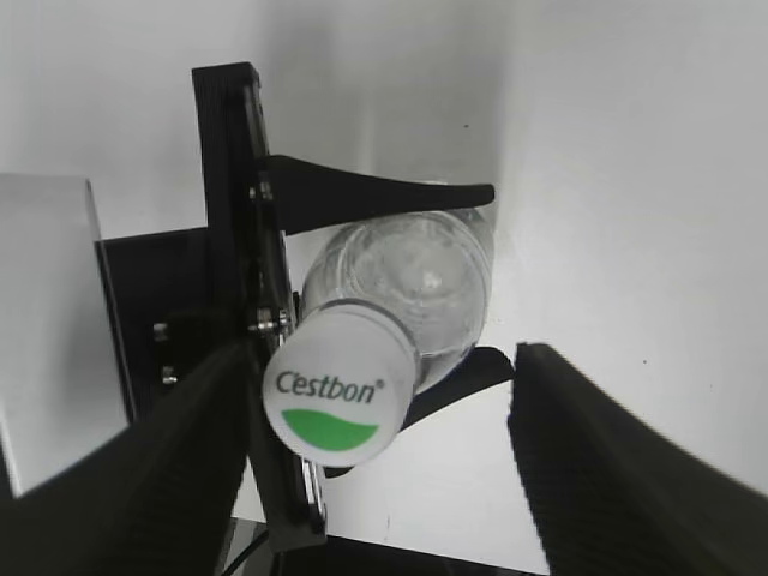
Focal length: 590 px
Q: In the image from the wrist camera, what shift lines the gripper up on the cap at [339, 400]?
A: 0.9 cm left, then 0.2 cm down
